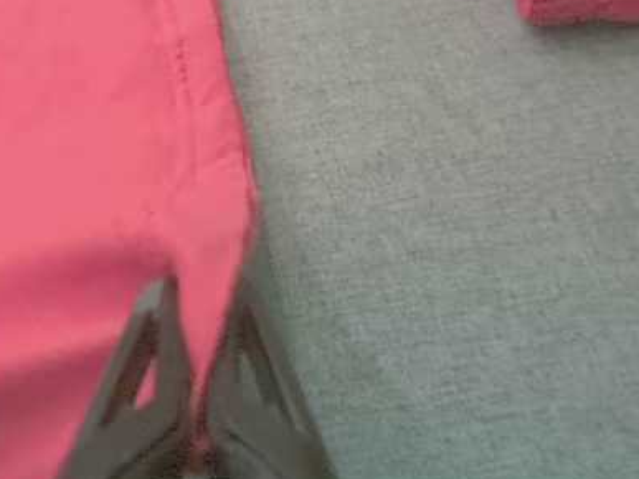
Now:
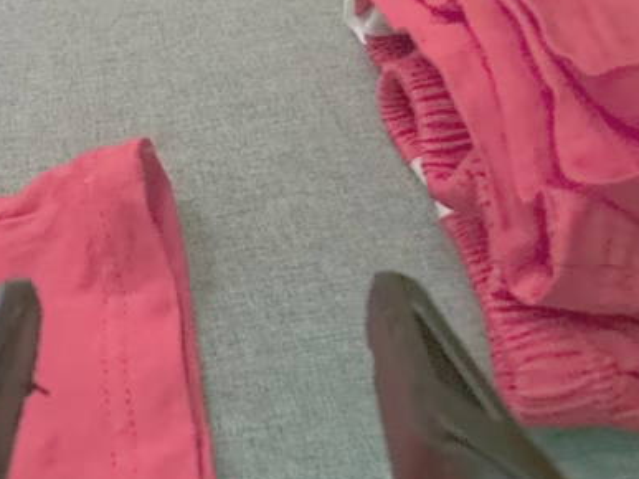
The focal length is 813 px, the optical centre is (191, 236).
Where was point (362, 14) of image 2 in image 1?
out of view
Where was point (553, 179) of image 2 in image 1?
out of view
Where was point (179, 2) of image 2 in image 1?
out of view
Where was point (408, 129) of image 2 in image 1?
out of view
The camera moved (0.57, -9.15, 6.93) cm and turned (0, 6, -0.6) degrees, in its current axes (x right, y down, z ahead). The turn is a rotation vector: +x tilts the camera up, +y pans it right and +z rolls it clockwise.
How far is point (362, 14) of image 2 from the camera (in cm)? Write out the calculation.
Match in image 1: out of view, so can't triangulate
Depth by eye ≈ 23.1 cm
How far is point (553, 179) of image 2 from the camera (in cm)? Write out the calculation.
Match in image 1: out of view, so can't triangulate
Depth by eye ≈ 15.1 cm
